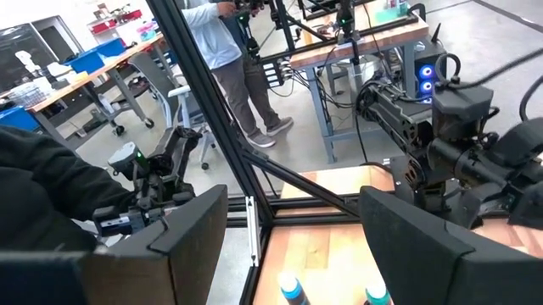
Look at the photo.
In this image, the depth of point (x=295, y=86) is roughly 3.40 metres.
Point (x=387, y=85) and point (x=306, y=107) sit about 2.31 metres from each other.
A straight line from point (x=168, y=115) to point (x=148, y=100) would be 2.53 metres long.
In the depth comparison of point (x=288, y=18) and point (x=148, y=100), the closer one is point (x=288, y=18).
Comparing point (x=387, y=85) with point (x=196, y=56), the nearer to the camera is point (x=196, y=56).
